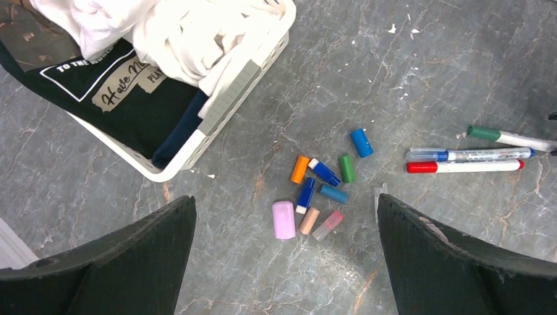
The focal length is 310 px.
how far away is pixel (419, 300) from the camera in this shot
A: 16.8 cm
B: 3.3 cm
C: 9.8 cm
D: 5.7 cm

C: 9.8 cm

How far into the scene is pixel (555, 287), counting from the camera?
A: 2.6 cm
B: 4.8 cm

B: 4.8 cm

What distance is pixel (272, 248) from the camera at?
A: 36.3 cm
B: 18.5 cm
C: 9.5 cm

A: 36.3 cm

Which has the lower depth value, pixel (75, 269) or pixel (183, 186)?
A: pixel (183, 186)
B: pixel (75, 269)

B: pixel (75, 269)

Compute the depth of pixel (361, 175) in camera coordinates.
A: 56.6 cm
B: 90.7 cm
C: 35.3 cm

C: 35.3 cm

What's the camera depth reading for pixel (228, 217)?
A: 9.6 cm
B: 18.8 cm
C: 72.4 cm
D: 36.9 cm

D: 36.9 cm

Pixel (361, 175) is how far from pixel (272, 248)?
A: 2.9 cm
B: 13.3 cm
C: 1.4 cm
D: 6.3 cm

B: 13.3 cm

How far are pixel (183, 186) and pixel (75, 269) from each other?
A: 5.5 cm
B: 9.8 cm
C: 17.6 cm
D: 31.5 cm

D: 31.5 cm

